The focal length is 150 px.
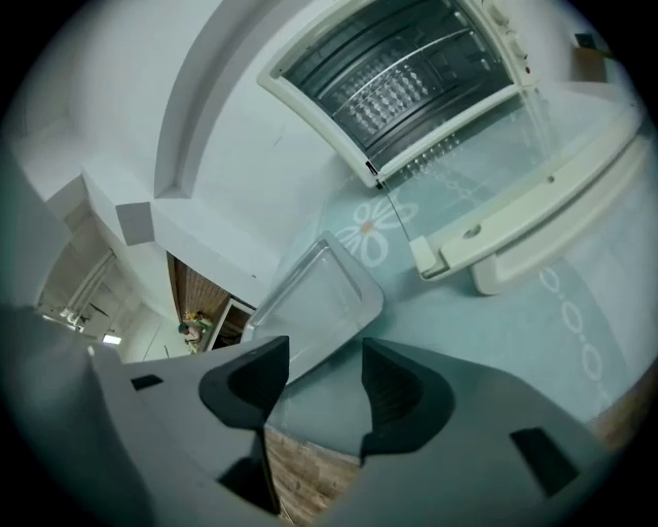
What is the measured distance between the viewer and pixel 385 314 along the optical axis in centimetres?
12.9

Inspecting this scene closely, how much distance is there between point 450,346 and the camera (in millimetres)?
76

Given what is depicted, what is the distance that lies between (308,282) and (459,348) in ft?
0.76

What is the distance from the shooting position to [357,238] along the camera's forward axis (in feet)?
0.76

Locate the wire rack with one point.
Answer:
(397,98)

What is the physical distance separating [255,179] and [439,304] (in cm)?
77.4

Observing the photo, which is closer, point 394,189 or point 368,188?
point 394,189

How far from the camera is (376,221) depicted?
217 millimetres

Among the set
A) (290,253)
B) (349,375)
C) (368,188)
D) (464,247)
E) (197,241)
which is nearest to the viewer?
(464,247)

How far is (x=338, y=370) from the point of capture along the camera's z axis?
0.421 feet

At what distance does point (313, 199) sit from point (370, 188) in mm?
415

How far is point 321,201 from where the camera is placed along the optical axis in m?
0.67

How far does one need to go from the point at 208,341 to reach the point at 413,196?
1.93 metres

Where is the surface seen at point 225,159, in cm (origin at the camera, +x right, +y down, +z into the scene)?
(-45.5, -45.8, 55.3)

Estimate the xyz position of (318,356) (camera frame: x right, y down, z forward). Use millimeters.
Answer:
(-8, 87, 129)

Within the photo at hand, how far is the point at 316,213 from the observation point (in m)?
0.52

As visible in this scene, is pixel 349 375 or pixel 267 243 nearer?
pixel 349 375

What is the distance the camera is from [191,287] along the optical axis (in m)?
1.62
